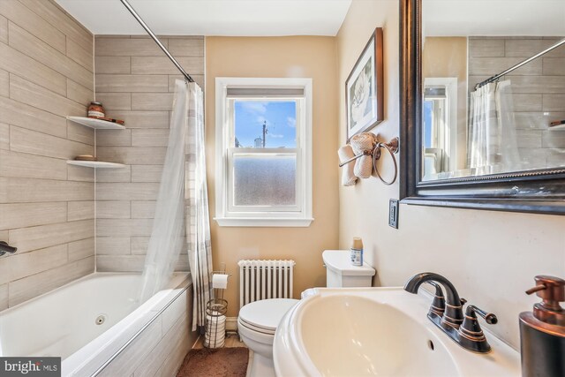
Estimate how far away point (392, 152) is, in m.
1.037
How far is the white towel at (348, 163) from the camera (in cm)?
150.0
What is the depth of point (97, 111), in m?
1.831
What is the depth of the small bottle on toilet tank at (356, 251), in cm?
128.7
